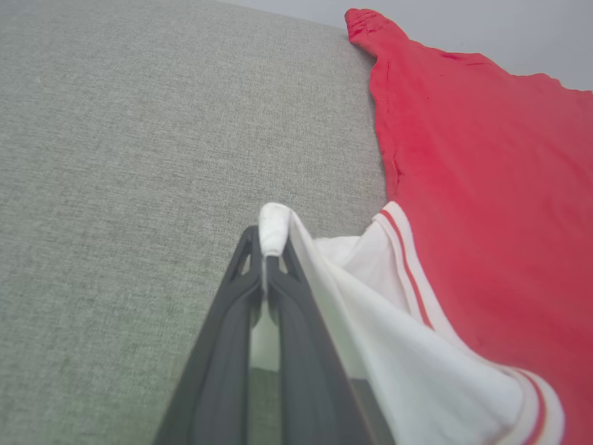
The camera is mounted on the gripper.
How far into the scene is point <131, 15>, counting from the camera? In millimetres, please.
Depth: 255 millimetres.
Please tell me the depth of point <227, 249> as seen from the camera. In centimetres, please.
About 14 centimetres from the camera.
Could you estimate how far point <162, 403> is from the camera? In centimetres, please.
That's 11 centimetres.
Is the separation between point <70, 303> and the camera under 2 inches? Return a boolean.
False
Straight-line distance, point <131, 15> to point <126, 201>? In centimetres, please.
I'd say 22 centimetres.
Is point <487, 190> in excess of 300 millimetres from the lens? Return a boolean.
False
